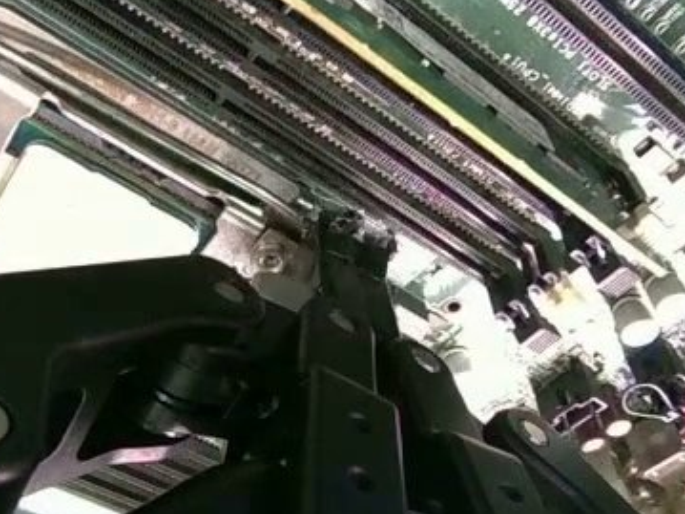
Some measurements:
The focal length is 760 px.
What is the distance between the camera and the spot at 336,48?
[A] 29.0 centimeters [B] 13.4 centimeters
B
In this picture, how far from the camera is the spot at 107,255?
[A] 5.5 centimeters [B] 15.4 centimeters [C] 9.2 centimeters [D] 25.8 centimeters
B
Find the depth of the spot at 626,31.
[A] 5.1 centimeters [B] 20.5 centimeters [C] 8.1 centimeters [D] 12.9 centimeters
D
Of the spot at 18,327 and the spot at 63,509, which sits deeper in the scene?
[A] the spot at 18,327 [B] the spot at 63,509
B
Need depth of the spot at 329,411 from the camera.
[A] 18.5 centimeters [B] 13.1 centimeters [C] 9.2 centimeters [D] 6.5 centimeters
C
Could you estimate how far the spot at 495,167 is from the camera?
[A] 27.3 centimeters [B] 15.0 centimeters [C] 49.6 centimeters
B
